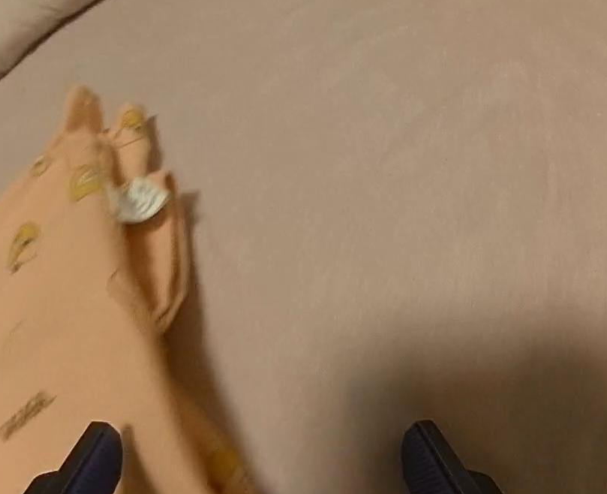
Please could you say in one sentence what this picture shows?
The picture shows a peach-orange printed cloth item with a whitish tag on a beige surface, with two dark gripper tips at the bottom edge.
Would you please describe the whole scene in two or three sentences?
A peach-orange piece of fabric with small yellow printed designs lies on the left side of a beige, cloth-like surface. A whitish tag sticks out near its edge, and part of the fabric looks blurry. The dark tips of a gripper show at the bottom of the view, and a soft shadow falls at the lower right.
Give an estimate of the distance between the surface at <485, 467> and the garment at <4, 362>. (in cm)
They're about 17.3 cm apart.
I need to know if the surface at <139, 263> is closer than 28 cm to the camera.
Yes
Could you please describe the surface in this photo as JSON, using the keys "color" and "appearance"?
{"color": "beige", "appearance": "smooth and fabric-like"}
